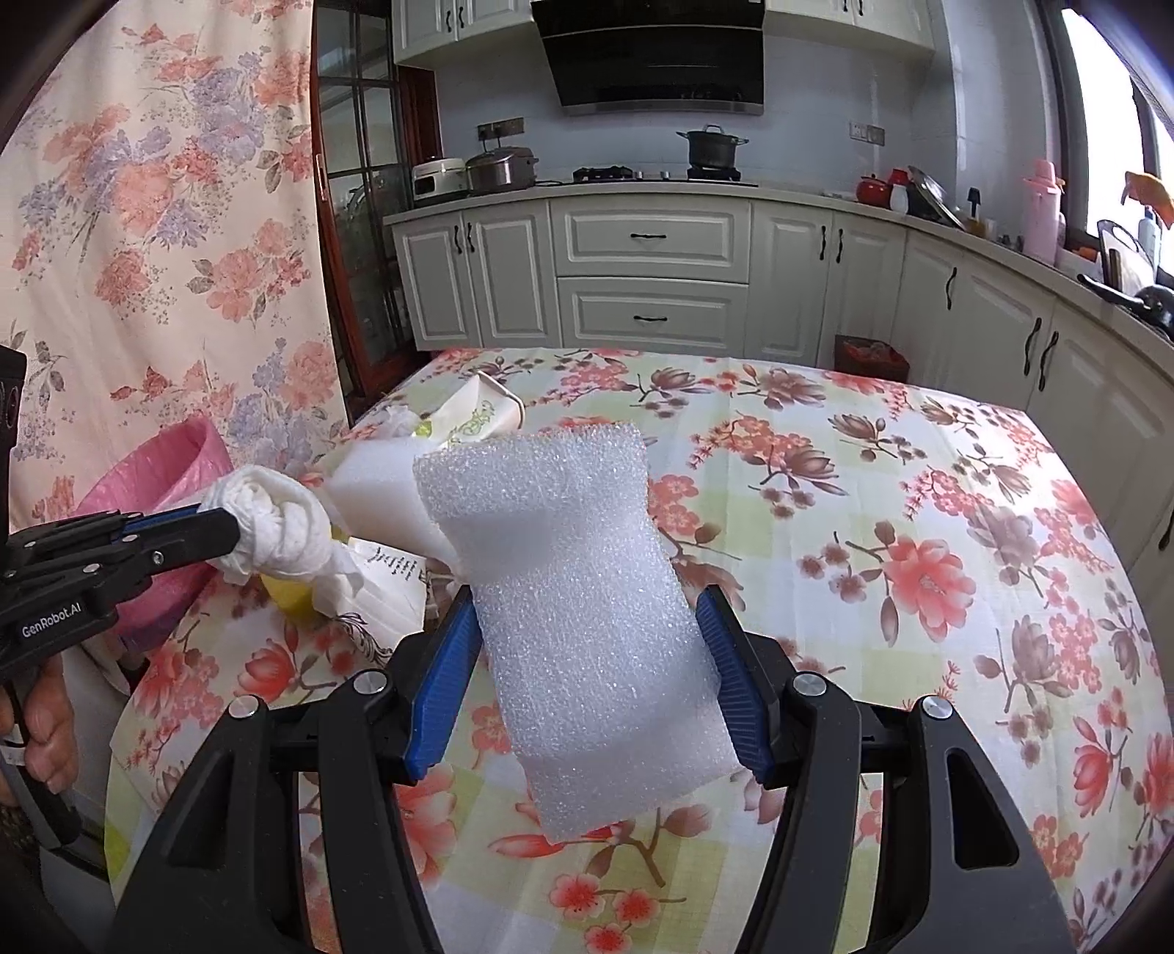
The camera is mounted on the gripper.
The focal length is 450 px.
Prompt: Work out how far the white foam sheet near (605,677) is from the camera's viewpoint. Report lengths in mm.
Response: 96 mm

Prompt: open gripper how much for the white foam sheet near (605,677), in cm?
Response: 4.9 cm

